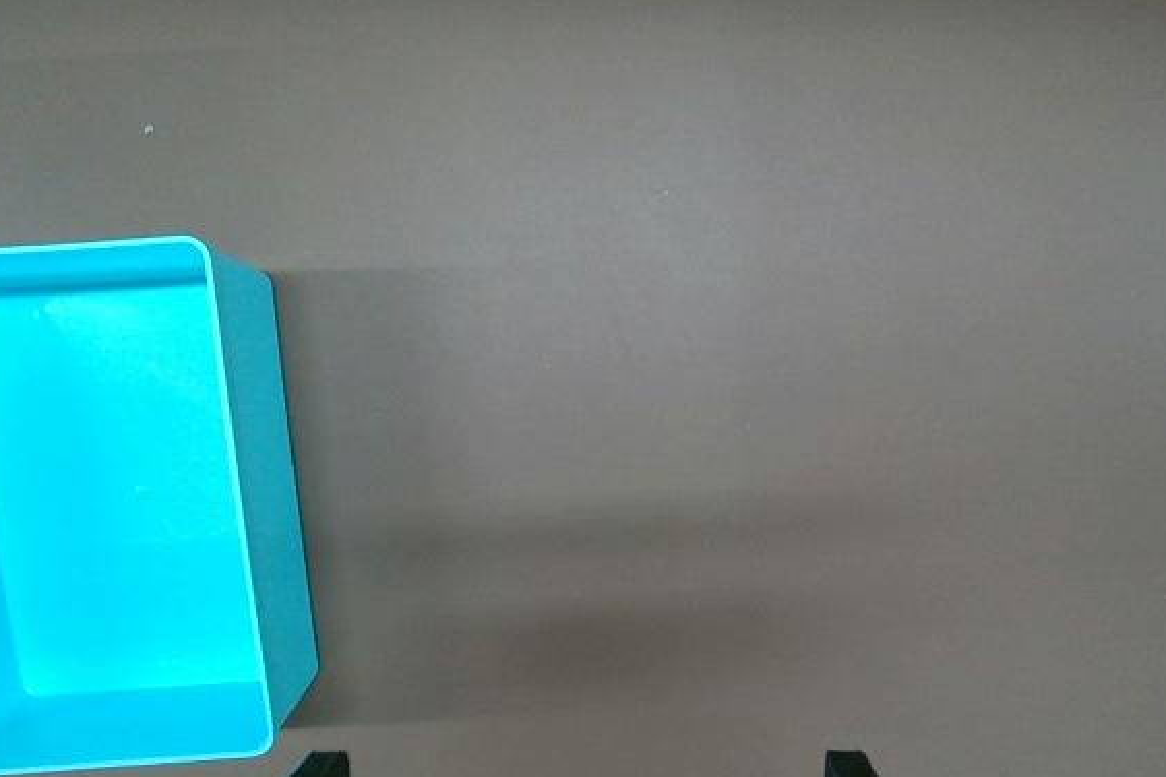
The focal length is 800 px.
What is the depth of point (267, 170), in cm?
53.1
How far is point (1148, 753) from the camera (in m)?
0.606
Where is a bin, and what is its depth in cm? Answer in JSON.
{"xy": [265, 494], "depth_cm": 51.2}
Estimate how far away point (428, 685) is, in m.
0.590
